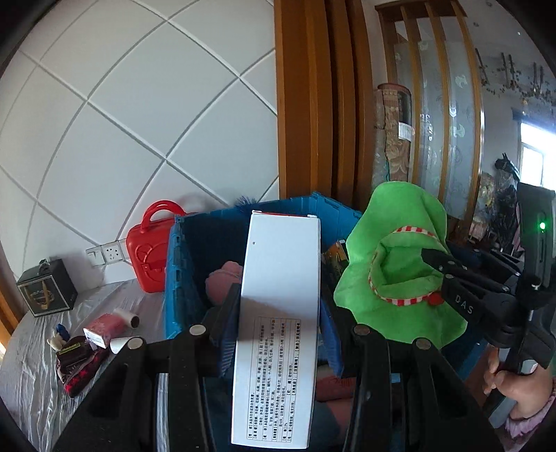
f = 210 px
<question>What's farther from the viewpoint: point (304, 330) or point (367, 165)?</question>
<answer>It would be point (367, 165).</answer>
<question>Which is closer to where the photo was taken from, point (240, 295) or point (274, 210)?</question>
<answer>Point (240, 295), by the look of it.</answer>
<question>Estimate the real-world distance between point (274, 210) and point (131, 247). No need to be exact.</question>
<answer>My estimate is 444 millimeters.</answer>
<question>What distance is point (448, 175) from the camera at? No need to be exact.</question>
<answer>About 901 millimeters from the camera.</answer>
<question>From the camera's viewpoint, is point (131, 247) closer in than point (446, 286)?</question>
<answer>nope</answer>
